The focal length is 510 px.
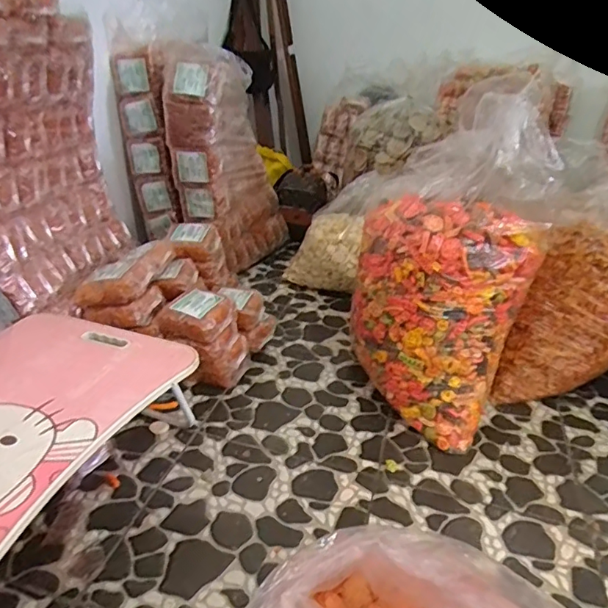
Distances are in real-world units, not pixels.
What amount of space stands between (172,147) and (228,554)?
1.07m

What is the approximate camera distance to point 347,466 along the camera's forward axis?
102.2 cm

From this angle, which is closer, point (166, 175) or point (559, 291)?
point (559, 291)

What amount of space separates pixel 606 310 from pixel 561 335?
10.4cm

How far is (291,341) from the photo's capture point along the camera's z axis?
139.1 cm

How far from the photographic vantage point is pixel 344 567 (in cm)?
58.2

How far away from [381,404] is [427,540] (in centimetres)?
63.1

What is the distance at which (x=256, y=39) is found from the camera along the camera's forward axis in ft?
6.56

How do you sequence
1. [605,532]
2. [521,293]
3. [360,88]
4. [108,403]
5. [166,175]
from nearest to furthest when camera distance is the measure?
[108,403] < [605,532] < [521,293] < [166,175] < [360,88]

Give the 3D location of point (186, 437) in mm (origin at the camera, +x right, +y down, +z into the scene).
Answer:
(-247, 279, 1058)

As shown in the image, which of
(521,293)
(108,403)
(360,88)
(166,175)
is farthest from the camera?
(360,88)

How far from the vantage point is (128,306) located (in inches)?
43.23

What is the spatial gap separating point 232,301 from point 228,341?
9.9 cm

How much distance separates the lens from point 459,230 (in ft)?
3.22

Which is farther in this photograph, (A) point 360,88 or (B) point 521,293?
(A) point 360,88

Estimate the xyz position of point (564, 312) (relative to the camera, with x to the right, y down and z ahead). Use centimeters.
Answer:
(58.7, 1.9, 113.9)

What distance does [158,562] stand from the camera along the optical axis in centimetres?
81.7

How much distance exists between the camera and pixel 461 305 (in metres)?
1.00

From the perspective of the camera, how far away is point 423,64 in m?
1.57

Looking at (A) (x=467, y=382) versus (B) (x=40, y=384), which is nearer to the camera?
(B) (x=40, y=384)

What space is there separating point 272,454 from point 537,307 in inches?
26.94

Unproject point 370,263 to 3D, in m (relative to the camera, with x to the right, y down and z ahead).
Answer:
(0.138, -0.083, 1.051)

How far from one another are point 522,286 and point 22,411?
0.94 meters
